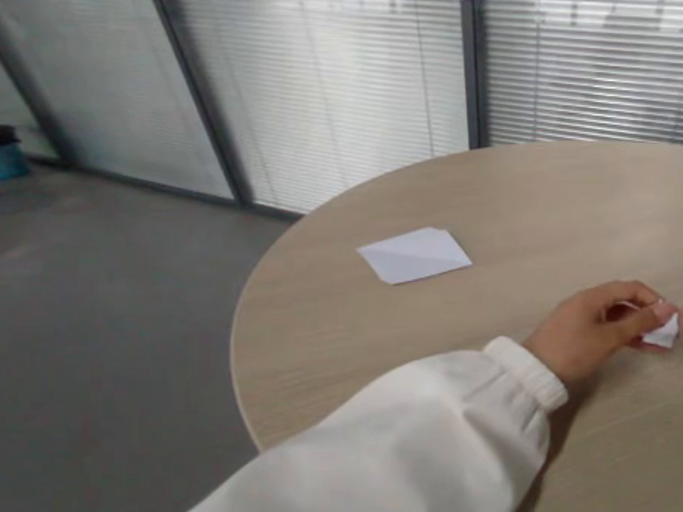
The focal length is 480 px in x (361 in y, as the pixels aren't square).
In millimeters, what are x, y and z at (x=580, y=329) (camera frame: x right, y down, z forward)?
(145, 69, 297)

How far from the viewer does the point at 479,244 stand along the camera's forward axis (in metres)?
0.55

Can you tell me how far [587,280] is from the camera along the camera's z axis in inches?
18.16

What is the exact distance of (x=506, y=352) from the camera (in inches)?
12.06

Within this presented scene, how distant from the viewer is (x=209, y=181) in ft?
8.02

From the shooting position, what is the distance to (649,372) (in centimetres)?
34.1

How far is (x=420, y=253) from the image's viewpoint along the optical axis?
54.2 centimetres

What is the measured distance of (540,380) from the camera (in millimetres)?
288

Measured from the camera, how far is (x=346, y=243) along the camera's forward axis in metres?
0.59

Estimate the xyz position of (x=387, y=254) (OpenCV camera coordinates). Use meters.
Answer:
(0.046, 0.000, 0.555)

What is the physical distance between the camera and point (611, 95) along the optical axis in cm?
98.4
